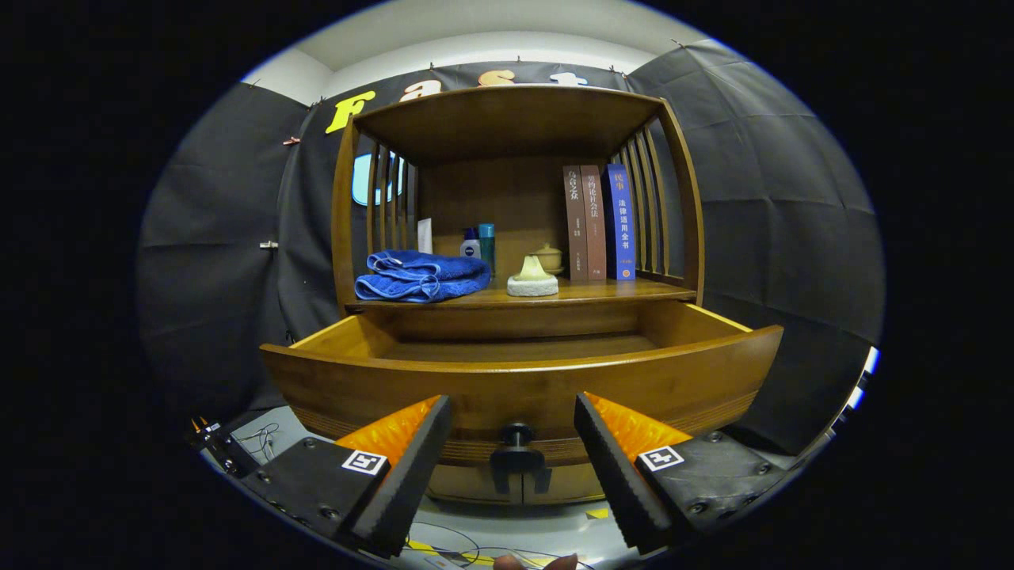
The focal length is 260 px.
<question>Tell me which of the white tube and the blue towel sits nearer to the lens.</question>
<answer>the blue towel</answer>
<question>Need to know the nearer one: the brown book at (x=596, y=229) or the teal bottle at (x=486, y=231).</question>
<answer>the brown book</answer>
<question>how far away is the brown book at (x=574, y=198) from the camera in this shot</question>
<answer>about 45.8 centimeters</answer>
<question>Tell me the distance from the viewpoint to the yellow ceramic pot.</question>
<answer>about 54.2 centimeters</answer>
